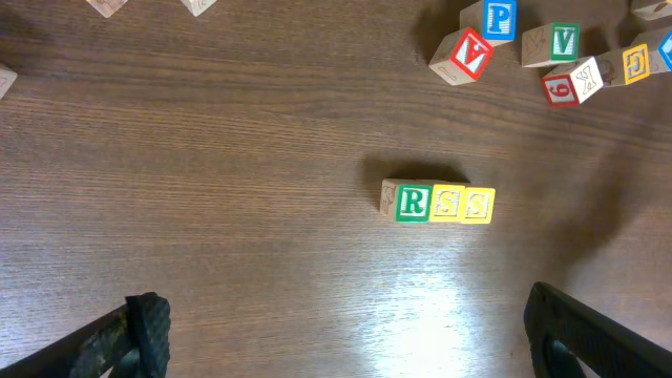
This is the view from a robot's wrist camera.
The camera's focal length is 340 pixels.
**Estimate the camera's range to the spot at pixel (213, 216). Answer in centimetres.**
25.6 centimetres

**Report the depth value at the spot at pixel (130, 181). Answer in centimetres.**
23.6 centimetres

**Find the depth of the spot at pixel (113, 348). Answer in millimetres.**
69 millimetres

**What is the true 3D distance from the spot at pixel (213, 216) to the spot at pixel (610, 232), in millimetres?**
423 millimetres

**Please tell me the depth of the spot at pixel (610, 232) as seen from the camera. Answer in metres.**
0.382 metres

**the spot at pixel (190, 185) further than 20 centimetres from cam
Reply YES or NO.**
YES

